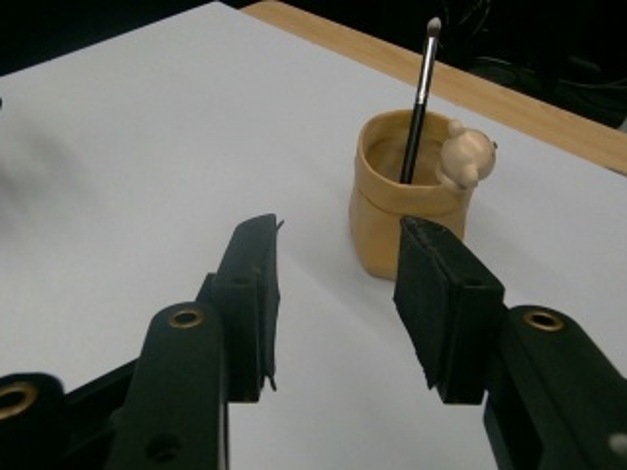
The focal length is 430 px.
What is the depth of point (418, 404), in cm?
22.2
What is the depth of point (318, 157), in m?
0.364
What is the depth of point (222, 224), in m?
0.316
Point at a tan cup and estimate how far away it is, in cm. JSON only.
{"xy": [386, 200], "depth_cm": 23.0}
